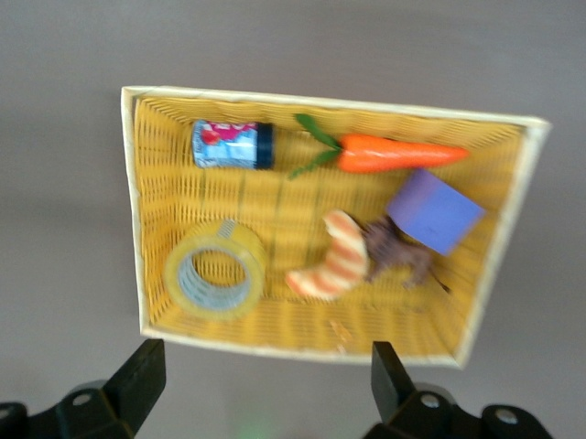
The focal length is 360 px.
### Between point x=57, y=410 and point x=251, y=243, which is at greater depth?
point x=251, y=243

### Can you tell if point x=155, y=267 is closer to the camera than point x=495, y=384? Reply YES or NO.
YES

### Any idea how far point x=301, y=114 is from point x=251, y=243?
15.4 cm

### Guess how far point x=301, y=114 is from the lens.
33.6 cm

